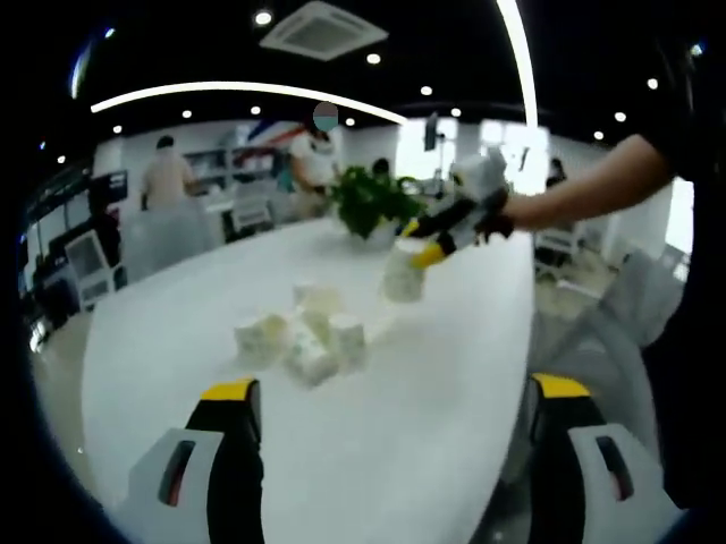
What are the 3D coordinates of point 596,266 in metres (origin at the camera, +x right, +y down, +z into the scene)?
(3.503, -0.199, 2.956)

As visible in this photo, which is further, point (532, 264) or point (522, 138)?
point (522, 138)

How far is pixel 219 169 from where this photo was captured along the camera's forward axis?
11.978ft

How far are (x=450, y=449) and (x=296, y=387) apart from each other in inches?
9.25

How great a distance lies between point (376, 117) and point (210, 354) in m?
6.602

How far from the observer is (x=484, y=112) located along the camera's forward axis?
425.4 centimetres

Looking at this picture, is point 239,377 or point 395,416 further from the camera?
point 239,377

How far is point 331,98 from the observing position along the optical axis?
11.746 feet

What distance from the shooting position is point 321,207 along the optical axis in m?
1.475

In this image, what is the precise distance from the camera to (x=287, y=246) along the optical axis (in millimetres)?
918

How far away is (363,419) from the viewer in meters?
0.280

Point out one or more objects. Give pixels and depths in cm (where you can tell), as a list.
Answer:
- green leafy potted plant (368, 201): 72.9 cm
- table (169, 340)

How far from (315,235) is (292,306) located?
62.7 centimetres

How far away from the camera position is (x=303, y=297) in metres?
0.444

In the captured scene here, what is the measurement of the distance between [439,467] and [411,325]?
0.963 feet

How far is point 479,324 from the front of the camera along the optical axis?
0.484 meters

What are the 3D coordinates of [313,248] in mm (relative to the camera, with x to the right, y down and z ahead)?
(-288, -115, 898)

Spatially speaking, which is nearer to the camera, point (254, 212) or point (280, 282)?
point (280, 282)
